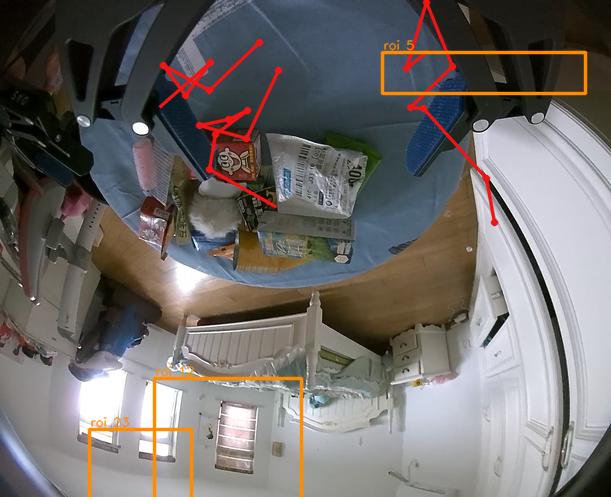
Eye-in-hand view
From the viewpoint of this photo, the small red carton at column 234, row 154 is 20.8 cm away.
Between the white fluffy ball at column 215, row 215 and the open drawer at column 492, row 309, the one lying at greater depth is the open drawer.
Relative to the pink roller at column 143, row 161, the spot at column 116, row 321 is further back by 167.3 cm.
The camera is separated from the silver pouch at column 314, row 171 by 22.0 cm.
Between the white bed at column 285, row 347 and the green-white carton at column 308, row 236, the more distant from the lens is the white bed.
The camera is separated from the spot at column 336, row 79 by 18.4 cm.
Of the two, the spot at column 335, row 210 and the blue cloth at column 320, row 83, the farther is the spot at column 335, row 210.
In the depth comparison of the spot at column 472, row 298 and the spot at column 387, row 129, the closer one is the spot at column 387, row 129.
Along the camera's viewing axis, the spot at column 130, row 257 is 160.2 cm out.
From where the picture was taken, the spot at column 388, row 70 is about 16.8 cm away.
